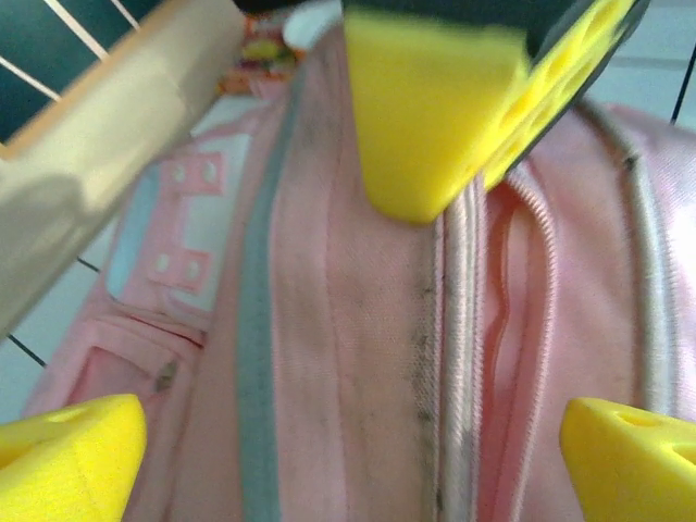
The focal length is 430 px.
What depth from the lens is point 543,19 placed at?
6.7 cm

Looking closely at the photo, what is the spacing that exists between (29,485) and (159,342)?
0.220m

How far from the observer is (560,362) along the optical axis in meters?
0.141

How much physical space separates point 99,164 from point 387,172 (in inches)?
20.43

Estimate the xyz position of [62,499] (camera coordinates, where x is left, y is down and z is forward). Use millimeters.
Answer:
(45, 38, 68)

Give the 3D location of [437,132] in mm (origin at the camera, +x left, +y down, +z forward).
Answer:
(-17, -25, 81)

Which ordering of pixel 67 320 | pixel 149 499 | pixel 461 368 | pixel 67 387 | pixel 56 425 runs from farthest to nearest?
1. pixel 67 320
2. pixel 67 387
3. pixel 149 499
4. pixel 461 368
5. pixel 56 425

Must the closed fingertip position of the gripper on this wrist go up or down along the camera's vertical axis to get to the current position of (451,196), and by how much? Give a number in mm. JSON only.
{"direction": "up", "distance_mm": 48}

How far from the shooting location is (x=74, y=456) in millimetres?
70

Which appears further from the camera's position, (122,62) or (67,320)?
(122,62)

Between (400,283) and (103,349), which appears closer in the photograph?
(400,283)

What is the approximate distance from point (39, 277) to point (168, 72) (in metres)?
0.291

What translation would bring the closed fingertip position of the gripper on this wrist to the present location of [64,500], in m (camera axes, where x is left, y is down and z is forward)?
(0.046, 0.004, -0.025)

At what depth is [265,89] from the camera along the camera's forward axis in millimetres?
539

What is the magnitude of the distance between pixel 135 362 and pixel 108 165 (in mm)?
336

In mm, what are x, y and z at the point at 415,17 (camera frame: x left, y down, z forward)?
(-12, -42, 74)

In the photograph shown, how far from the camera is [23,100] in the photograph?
0.428 metres

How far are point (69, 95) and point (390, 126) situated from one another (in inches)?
20.07

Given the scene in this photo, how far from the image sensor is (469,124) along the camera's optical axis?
0.077 m

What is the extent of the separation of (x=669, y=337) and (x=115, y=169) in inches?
22.10

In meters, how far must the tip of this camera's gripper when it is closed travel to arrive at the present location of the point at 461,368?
0.027

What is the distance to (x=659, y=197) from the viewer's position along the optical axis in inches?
5.34

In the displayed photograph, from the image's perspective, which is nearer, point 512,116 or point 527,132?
point 512,116

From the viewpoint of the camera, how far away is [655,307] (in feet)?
0.420

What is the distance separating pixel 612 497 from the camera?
0.078 metres

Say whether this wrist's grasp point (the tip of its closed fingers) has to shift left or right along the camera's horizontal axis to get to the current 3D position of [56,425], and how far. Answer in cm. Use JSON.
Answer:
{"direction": "left", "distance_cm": 5.2}

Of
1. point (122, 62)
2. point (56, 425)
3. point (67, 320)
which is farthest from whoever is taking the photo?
point (122, 62)
